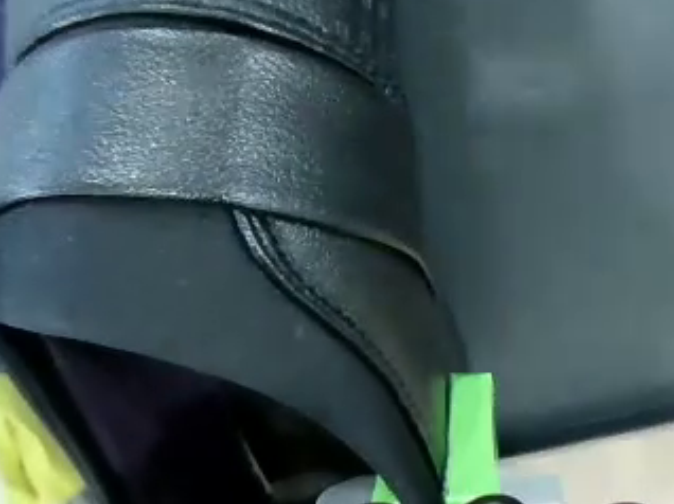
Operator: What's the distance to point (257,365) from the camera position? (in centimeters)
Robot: 10.2 centimeters.
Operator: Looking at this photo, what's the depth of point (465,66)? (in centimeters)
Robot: 20.1 centimeters.
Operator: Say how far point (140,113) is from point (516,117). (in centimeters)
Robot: 12.6 centimeters.
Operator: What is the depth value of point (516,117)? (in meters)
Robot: 0.203 meters.
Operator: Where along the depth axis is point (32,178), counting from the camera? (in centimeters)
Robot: 10.4 centimeters.
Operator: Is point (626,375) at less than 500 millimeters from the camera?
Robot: Yes.
